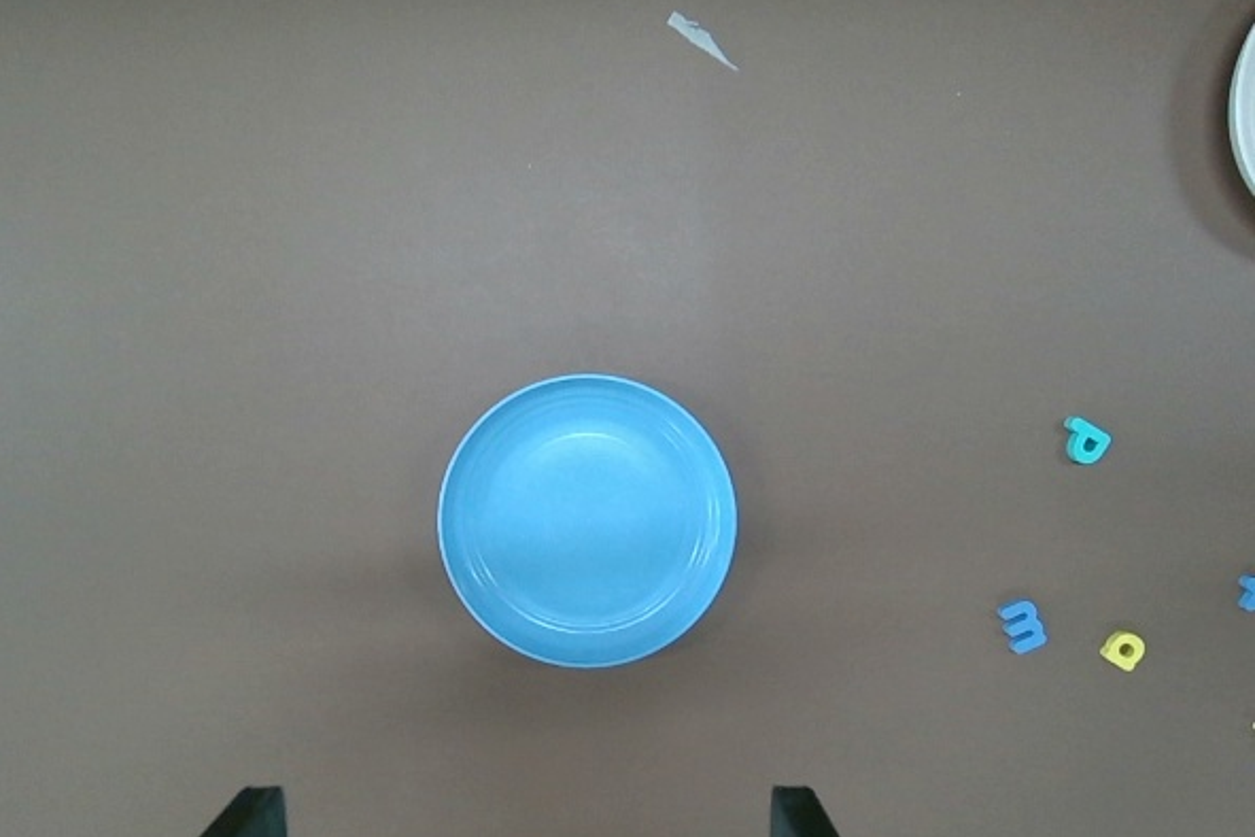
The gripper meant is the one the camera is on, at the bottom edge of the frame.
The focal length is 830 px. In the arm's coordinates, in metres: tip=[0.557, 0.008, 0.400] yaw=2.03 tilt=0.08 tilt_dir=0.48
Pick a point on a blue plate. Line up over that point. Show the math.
Blue plate: at (587, 500)
Where the gripper would land: (565, 486)
Offset right in the image ≈ 0.014 m
Offset up in the image ≈ -0.009 m
Image right, in the arm's axes = (cos(yaw), sin(yaw)) = (cos(2.03), sin(2.03)) = (-0.443, 0.896)
Image up, in the arm's axes = (-sin(yaw), cos(yaw)) = (-0.896, -0.443)
Move = offset right * image right + offset up * image up = 0.014 * (-0.443, 0.896) + (-0.009) * (-0.896, -0.443) = (0.002, 0.017) m
Target = tip + move = (0.557, 0.008) + (0.002, 0.017) = (0.559, 0.025) m
Distance to move = sqrt(0.002^2 + 0.017^2) = 0.017 m
Already lined up (within 0.02 m)? 0.017 < 0.02, so yes
